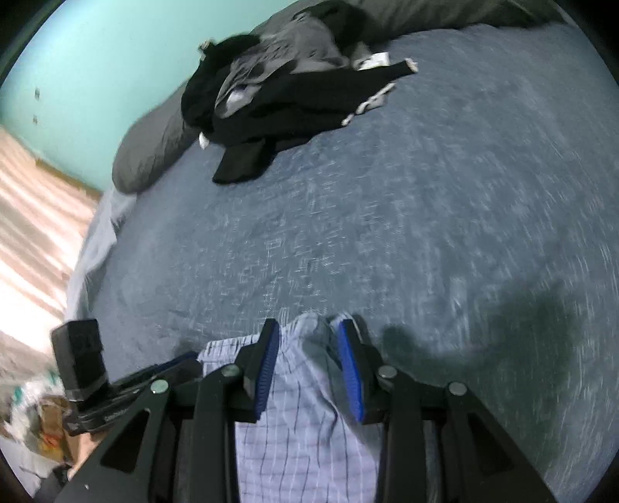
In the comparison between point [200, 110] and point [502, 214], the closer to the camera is point [502, 214].
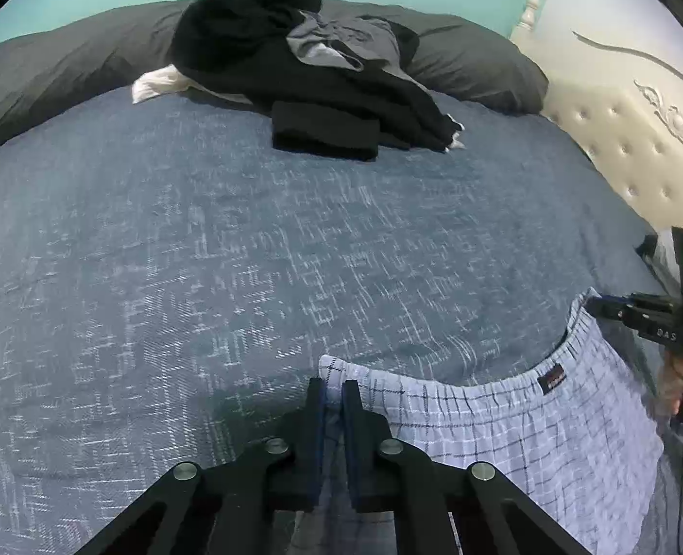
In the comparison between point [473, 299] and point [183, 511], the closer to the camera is point [183, 511].
